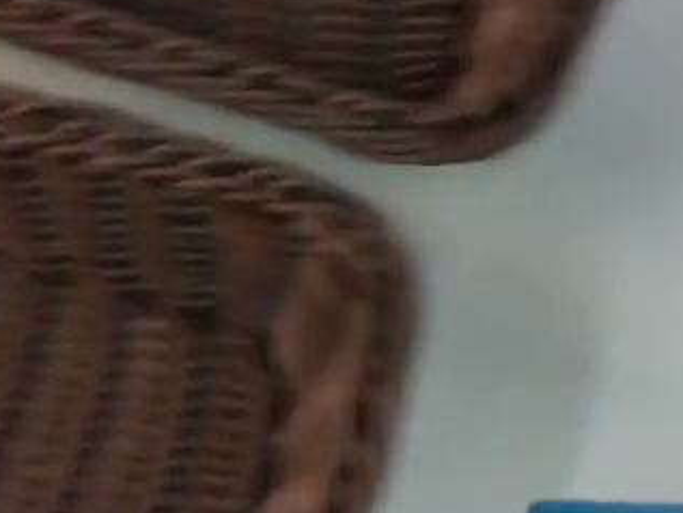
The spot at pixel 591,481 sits thirty-five centimetres from the camera.
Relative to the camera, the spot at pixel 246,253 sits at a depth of thirty-three centimetres.
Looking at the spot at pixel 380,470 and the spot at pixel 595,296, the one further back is the spot at pixel 595,296.
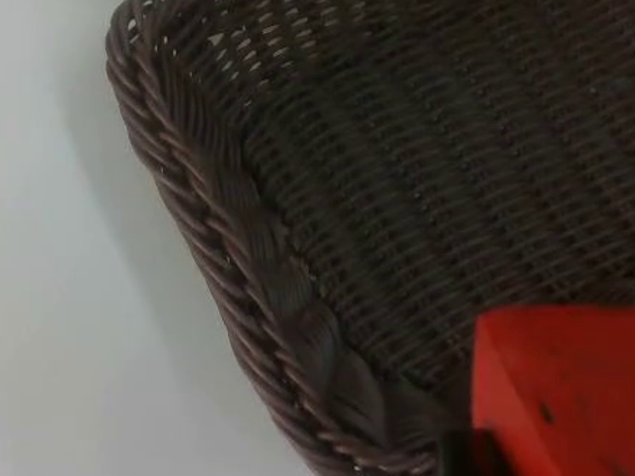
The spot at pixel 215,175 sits twenty-nine centimetres from the camera.
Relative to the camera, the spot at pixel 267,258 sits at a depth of twenty-nine centimetres.
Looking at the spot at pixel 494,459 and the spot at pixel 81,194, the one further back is the spot at pixel 81,194.
